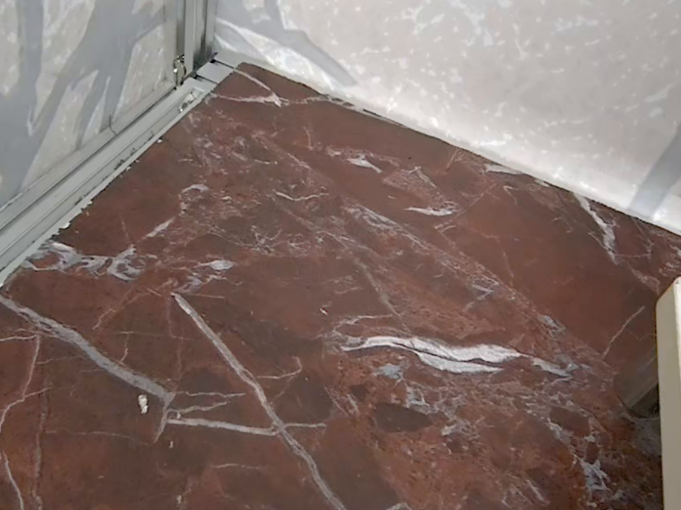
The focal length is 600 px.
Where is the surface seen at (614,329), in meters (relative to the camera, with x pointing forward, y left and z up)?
(0.366, -0.159, -0.041)

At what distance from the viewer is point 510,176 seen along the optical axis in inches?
17.70

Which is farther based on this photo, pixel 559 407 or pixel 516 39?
pixel 516 39

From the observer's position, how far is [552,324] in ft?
1.174

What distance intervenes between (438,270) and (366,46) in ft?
0.679

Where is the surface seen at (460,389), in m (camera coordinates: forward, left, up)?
(0.312, -0.059, -0.064)

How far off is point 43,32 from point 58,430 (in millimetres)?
249

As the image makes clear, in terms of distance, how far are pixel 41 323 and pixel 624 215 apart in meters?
0.390

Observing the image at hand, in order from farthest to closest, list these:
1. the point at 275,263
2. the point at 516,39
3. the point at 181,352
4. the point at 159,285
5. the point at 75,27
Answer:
the point at 516,39
the point at 75,27
the point at 275,263
the point at 159,285
the point at 181,352

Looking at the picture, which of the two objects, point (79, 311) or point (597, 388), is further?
point (597, 388)

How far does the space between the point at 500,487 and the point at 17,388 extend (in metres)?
0.222

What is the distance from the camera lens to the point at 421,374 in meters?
0.313

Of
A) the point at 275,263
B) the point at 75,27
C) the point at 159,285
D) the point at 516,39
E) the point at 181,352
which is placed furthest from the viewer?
the point at 516,39

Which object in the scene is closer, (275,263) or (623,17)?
(275,263)

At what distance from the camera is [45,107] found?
0.395 m

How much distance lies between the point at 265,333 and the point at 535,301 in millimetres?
167

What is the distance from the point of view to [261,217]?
36.5cm

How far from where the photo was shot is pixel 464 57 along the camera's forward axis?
46.5 cm

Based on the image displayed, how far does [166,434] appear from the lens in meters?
0.259

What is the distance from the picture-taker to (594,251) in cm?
41.3

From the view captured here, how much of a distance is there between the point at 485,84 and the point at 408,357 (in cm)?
24.3

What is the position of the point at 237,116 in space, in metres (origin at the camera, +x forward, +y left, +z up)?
(0.431, 0.077, 0.094)

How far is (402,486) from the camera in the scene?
0.884ft
